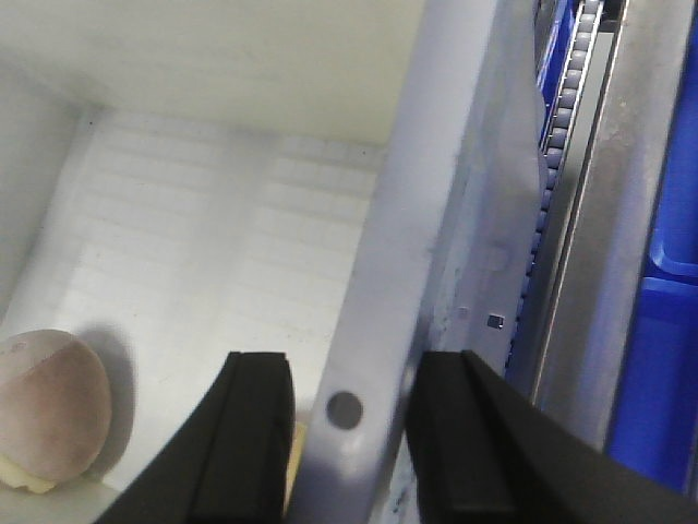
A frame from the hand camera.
Between the spot at [264, 151] and the spot at [331, 473], the one more in the foreground is the spot at [331, 473].
Looking through the camera, the spot at [360, 343] is about 3.8 inches away.
From the lens, the spot at [213, 176] is about 15.3 inches away.
